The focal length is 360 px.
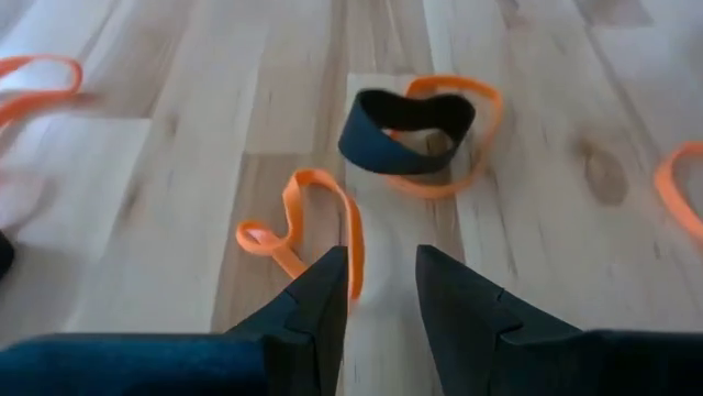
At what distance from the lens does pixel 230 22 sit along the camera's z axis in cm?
19.5

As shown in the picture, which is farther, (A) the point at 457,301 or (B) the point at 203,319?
(B) the point at 203,319

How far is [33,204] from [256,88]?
0.101m

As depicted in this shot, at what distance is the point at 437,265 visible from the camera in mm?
89

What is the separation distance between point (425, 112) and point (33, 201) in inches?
6.23

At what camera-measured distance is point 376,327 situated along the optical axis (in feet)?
0.385

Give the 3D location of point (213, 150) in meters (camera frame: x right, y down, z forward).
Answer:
(-0.060, -0.022, 0.151)

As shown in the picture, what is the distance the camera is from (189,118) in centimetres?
16.0

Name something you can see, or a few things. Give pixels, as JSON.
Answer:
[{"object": "twisted orange rubber band", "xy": [297, 221]}]

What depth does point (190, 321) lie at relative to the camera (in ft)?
0.383

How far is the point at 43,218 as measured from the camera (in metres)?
0.134

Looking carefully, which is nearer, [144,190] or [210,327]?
[210,327]

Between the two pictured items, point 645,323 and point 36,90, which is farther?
point 36,90

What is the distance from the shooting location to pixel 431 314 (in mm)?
91

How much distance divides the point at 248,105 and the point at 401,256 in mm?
99

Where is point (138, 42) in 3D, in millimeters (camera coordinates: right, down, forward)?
(-113, -83, 185)

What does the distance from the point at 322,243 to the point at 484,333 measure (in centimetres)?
7.7

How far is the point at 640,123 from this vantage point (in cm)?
16.4
